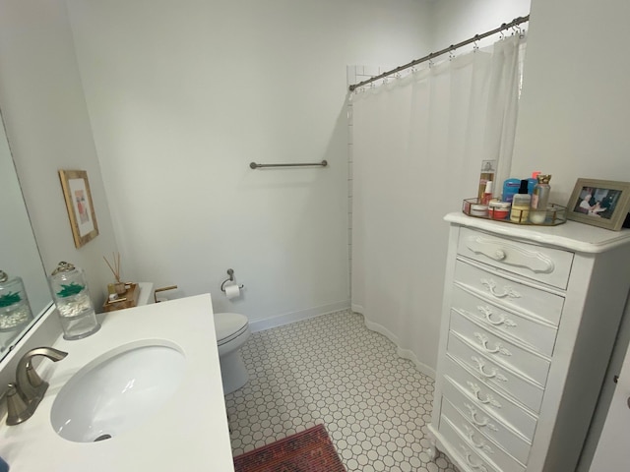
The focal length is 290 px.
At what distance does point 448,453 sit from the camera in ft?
4.11

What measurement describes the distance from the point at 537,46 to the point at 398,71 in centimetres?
87

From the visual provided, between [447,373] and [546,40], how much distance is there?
1.33 meters

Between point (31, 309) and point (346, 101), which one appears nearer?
point (31, 309)

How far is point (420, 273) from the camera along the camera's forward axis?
187 centimetres

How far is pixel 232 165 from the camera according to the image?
211 cm

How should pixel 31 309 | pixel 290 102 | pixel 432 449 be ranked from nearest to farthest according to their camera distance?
pixel 31 309 < pixel 432 449 < pixel 290 102

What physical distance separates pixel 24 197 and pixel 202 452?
1.03m

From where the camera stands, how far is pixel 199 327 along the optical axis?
109 cm

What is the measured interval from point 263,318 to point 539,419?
1.98 m

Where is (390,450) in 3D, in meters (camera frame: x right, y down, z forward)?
(0.38, 1.08, 1.44)

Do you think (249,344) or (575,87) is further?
(249,344)

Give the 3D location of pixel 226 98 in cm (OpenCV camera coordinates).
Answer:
(-61, -95, 200)

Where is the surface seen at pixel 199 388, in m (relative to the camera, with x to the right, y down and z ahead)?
(-0.31, 0.42, 0.78)

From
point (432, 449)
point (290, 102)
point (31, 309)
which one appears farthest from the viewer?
point (290, 102)

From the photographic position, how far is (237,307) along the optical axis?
94.0 inches

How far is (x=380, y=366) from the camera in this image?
2.02m

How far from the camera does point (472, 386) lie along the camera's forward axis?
1104 millimetres

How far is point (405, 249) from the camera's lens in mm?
1979

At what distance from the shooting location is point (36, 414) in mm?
729

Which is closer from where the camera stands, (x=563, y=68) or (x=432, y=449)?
(x=563, y=68)

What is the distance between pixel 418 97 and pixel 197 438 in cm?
185

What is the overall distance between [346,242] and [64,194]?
1968mm
